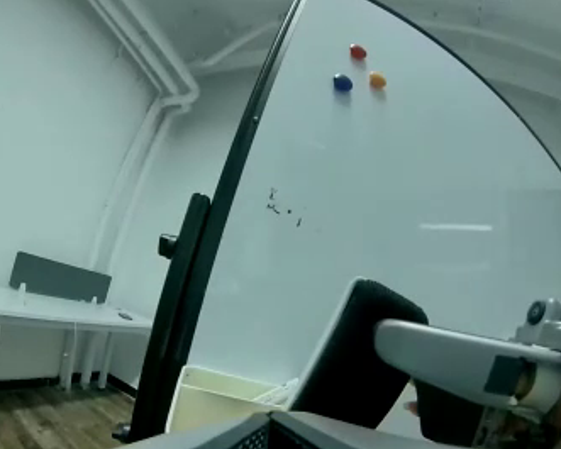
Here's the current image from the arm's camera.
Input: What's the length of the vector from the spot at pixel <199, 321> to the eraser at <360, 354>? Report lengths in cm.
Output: 16.3
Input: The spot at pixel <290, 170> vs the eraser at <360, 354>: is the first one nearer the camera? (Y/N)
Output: N
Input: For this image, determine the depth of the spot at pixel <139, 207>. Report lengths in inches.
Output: 86.1
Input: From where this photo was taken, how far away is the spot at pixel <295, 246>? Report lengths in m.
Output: 0.278
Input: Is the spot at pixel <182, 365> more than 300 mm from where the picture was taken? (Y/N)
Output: N
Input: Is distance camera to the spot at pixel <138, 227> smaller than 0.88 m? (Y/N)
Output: N
